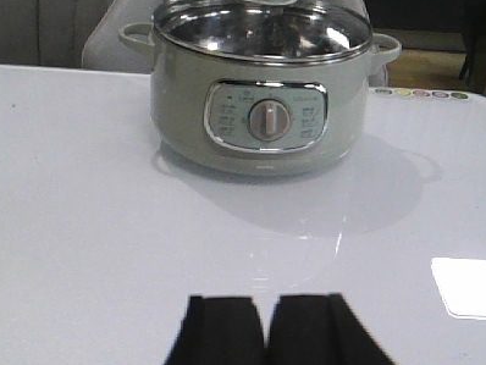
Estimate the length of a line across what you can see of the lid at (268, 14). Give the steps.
Actual size: about 22.4 cm
Endpoints: (154, 14), (357, 14)
Apparent size = 357 - 154 = 203 px
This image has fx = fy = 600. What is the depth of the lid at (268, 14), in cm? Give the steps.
Depth = focal length * actual size / apparent size = 600 * 22.4 / 203 = 66.2 cm
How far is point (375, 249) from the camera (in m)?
0.552
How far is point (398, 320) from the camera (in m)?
0.472
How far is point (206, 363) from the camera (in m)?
0.094
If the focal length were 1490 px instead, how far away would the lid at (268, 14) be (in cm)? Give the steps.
Depth = focal length * actual size / apparent size = 1490 * 22.4 / 203 = 164.4 cm
